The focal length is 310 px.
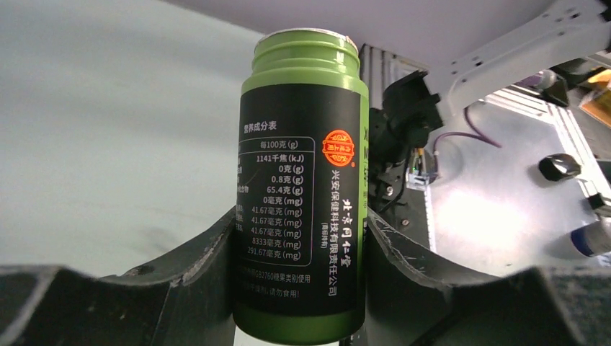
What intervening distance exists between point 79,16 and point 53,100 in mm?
200

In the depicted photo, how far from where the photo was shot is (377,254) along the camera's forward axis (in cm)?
10.1

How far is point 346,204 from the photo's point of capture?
10.1 cm

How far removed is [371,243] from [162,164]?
1.283 feet

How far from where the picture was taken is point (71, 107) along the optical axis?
1.436ft

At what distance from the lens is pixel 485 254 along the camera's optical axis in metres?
0.493

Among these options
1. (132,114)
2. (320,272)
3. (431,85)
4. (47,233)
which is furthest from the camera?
(132,114)

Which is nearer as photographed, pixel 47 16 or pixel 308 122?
pixel 308 122

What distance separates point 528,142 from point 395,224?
452 millimetres

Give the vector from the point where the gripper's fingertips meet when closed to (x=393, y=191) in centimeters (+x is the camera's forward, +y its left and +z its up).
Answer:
(35.1, -14.0, -1.0)

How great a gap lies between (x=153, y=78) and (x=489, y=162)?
2.112 feet

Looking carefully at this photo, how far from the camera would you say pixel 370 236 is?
0.362 feet

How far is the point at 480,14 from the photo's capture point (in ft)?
2.107

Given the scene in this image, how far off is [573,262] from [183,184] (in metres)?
0.656

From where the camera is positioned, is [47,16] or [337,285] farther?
[47,16]

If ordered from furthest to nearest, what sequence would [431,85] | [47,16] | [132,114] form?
[47,16] > [132,114] > [431,85]

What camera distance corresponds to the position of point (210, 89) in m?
0.525

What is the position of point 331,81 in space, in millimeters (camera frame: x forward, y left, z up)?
(100, -8, 30)

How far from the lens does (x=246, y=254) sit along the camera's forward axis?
4.02 inches

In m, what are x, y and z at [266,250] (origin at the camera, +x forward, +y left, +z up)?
(0.097, 0.013, -0.024)

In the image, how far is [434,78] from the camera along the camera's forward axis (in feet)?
1.391

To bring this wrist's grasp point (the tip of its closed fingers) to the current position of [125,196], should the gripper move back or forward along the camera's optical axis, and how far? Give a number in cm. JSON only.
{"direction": "forward", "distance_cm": 24.2}

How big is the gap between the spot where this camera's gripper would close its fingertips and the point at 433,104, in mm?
335

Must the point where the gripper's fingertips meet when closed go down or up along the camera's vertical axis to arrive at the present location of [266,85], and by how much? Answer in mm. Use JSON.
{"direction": "up", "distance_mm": 48}

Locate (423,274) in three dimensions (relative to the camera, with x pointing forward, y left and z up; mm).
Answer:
(70, -26, -23)

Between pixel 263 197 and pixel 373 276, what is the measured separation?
47mm

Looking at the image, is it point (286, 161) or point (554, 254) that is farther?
point (554, 254)
